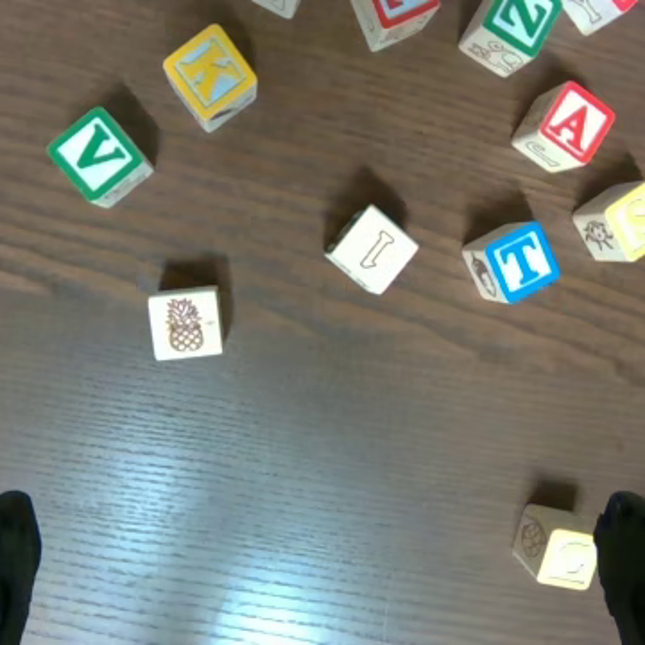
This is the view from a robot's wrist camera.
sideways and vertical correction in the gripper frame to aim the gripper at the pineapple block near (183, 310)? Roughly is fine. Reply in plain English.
To center the pineapple block near (183, 310) on the tool axis, the gripper moves 0.06 meters to the left and 0.04 meters down.
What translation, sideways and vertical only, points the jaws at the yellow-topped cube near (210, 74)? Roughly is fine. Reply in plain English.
That's 0.04 meters to the left and 0.06 meters up.
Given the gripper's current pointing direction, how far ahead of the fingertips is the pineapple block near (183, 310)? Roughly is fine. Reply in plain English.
0.16 meters from the fingertips.
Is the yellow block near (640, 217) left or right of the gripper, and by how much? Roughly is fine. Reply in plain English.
From here, 0.16 meters to the right.
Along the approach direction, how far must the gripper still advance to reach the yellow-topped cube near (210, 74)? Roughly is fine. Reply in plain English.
The yellow-topped cube near (210, 74) is 0.20 meters ahead.
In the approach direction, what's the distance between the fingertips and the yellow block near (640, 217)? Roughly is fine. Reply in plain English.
About 0.20 meters.
